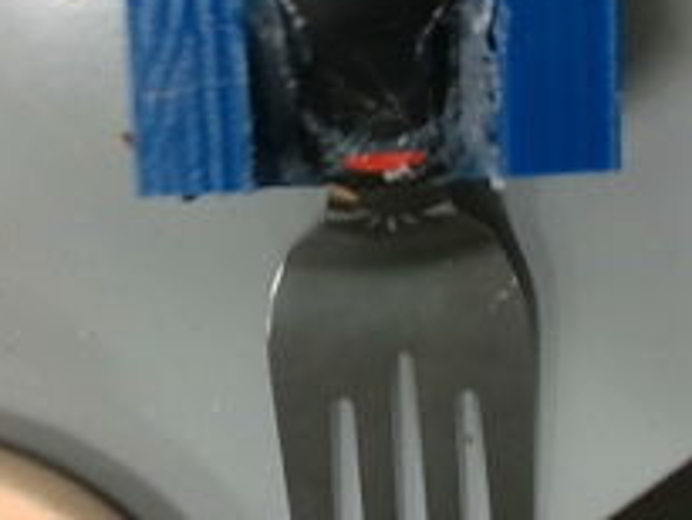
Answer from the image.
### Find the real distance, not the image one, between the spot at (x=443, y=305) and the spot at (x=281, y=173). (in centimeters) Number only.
4.8

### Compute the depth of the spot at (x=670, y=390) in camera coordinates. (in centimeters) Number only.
17.0

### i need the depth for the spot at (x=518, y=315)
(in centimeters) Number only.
16.1

